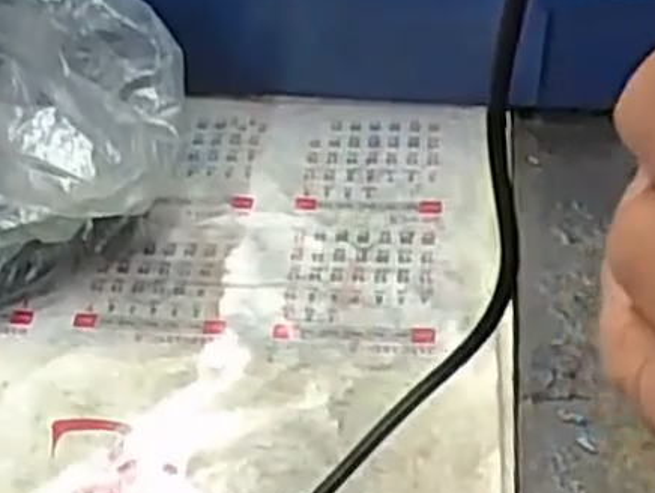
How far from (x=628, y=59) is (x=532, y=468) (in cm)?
18.6

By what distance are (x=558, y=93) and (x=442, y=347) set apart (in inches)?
5.38

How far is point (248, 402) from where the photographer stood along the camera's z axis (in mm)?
400

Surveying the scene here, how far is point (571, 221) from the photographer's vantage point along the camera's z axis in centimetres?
45.5

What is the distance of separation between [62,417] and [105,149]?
106 millimetres

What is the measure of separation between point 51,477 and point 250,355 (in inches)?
3.43

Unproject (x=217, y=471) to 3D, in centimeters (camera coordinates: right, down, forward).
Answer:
(-3.9, 8.0, 38.0)

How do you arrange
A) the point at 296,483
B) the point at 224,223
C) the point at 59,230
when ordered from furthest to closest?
the point at 224,223
the point at 59,230
the point at 296,483

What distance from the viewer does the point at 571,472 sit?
1.233 ft

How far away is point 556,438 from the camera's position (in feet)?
1.262

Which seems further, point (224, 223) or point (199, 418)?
point (224, 223)

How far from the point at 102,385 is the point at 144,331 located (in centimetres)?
3.0

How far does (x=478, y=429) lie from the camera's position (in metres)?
0.383

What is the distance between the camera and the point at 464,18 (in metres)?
0.469

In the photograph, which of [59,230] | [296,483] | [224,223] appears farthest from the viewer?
[224,223]

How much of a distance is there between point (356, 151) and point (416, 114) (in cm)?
3.4

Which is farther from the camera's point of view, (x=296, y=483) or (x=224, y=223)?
(x=224, y=223)

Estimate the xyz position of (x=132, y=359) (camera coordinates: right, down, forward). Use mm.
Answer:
(-76, 44, 416)

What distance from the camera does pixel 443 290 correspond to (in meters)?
0.431

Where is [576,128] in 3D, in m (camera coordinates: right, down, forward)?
(0.112, -0.053, 0.501)

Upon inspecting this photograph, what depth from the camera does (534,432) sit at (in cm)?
38.7

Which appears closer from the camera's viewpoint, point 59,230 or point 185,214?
point 59,230

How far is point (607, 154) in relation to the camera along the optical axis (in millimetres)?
487
